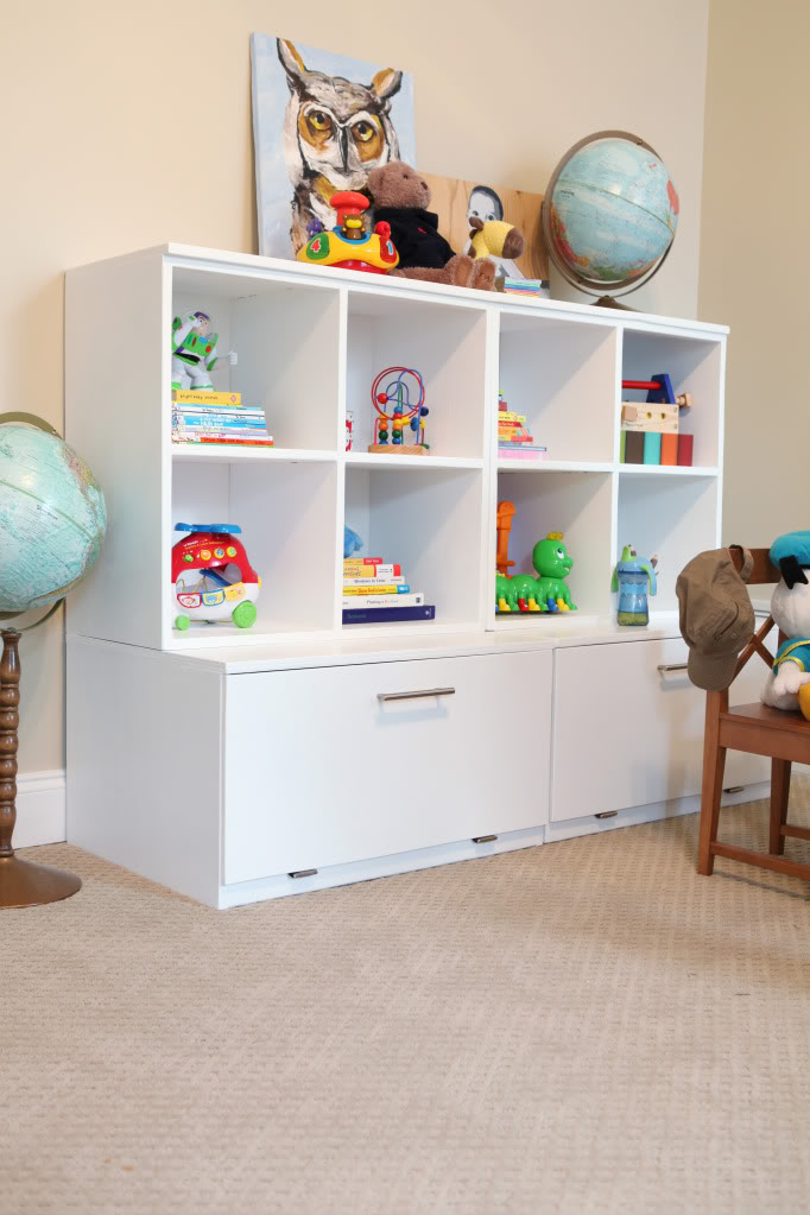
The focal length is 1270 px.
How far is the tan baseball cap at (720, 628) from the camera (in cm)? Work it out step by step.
Edges: (714, 549), (721, 691)
True span ≈ 26.6 cm
Span in pixels = √((721 - 714)² + (691 - 549)²) = 142 px
Depth = focal length × true span / span in pixels = 1270 × 26.6 / 142 = 237.9 cm
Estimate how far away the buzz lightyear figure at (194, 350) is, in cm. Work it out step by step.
Edges: (196, 311), (196, 390)
True span ≈ 15.7 cm
Span in pixels = 390 - 311 = 79 px
Depth = focal length × true span / span in pixels = 1270 × 15.7 / 79 = 252.4 cm
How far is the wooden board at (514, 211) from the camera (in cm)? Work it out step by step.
Edges: (423, 173), (548, 277)
True span ≈ 41.5 cm
Span in pixels = √((548 - 423)² + (277 - 173)²) = 163 px
Depth = focal length × true span / span in pixels = 1270 × 41.5 / 163 = 323.3 cm
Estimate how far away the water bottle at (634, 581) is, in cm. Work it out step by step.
Edges: (630, 544), (630, 627)
True span ≈ 18.9 cm
Span in pixels = 627 - 544 = 83 px
Depth = focal length × true span / span in pixels = 1270 × 18.9 / 83 = 289.2 cm
